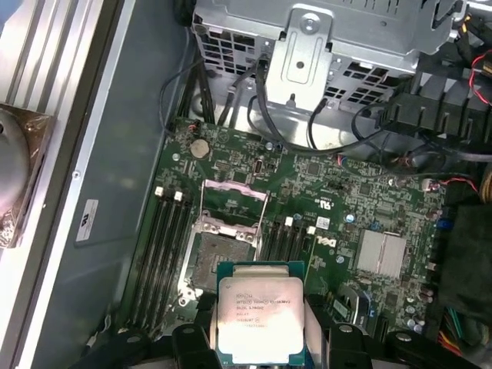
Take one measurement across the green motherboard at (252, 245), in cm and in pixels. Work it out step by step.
True span ≈ 29.9 cm
Opposite edges: (143, 219), (420, 287)
Span in pixels = √((420 − 143)² + (287 − 219)²) = 285 px
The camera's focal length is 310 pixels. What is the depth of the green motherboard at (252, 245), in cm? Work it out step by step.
Depth = focal length × true span ÷ span in pixels = 310 × 29.9 ÷ 285 = 32.5 cm
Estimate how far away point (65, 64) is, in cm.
36.2
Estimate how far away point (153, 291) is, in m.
0.314
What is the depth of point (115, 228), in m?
0.265
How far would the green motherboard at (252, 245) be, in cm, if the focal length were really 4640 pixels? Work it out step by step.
Depth = focal length × true span ÷ span in pixels = 4640 × 29.9 ÷ 285 = 486.8 cm
